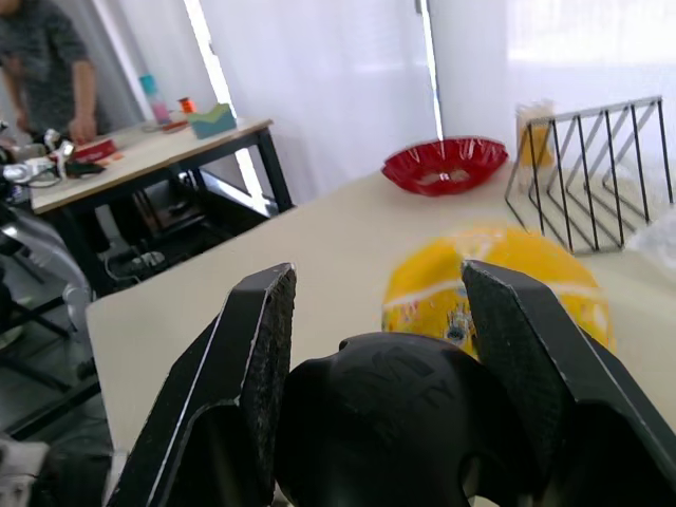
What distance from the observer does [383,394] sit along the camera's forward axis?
71mm

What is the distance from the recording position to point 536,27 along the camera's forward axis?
0.732 meters

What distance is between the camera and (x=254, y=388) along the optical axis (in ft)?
0.202

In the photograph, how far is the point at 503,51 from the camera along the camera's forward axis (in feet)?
2.618

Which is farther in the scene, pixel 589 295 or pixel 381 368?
pixel 589 295

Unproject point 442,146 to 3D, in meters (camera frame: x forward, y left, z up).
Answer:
(0.849, -0.213, 0.215)

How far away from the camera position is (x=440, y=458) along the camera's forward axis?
0.062 metres

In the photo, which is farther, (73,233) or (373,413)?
(73,233)

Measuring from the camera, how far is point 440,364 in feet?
0.253

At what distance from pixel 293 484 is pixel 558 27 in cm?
85.2

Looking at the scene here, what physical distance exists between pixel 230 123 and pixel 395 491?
1.539 meters

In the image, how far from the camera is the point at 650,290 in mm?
425

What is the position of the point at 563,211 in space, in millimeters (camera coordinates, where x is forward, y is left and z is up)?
(579, -318, 55)

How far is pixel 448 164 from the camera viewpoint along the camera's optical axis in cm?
83.2

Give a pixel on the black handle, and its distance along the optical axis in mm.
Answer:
[397, 406], 68 mm

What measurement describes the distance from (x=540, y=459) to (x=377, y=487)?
0.085ft

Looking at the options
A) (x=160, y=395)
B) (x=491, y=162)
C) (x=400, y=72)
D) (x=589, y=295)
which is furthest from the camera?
(x=400, y=72)

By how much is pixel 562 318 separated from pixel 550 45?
824 mm
